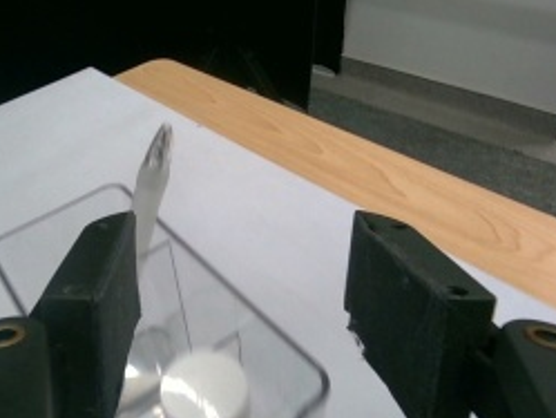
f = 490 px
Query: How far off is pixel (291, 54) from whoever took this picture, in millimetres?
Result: Depth: 1338 mm.
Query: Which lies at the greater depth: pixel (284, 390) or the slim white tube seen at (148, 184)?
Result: Pixel (284, 390) is farther.
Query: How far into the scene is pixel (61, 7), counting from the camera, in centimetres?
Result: 91.4 cm or so.
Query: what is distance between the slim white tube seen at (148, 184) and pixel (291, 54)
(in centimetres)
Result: I'd say 124.3 cm.
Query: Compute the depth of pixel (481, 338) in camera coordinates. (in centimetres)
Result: It's about 7.6 cm away.
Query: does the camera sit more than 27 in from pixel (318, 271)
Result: No.
